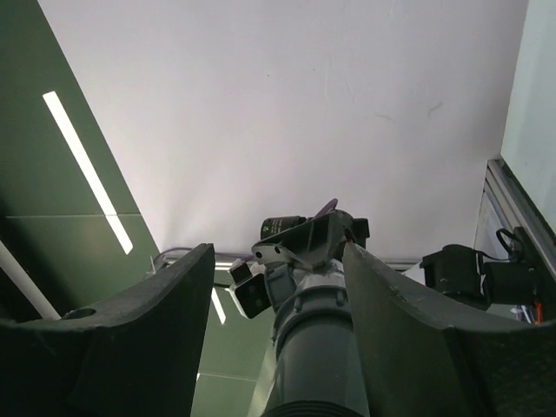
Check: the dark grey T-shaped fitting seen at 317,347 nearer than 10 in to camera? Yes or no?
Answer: yes
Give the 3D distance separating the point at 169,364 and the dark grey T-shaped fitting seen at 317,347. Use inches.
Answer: 4.9 in
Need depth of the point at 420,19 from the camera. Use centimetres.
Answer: 58.3 cm
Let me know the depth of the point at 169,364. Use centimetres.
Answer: 9.2 cm
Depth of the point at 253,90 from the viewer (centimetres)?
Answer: 71.5 cm
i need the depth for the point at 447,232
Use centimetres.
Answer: 79.8 cm
